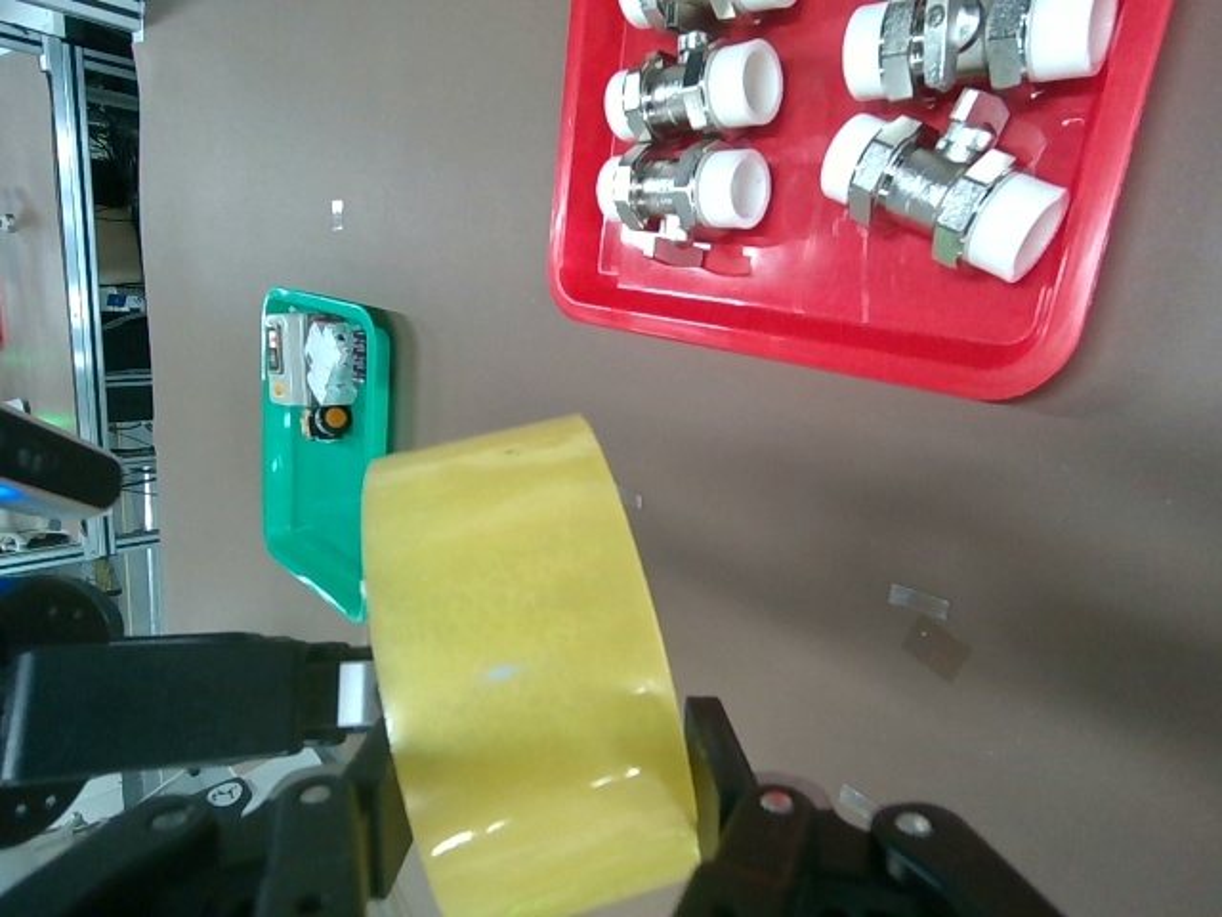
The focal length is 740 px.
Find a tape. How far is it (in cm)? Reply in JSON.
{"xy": [524, 673], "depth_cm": 12.6}
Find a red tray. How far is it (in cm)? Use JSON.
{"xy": [837, 297], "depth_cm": 39.4}
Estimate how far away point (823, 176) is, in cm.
35.1
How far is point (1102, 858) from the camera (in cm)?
34.0
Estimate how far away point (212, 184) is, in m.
1.004
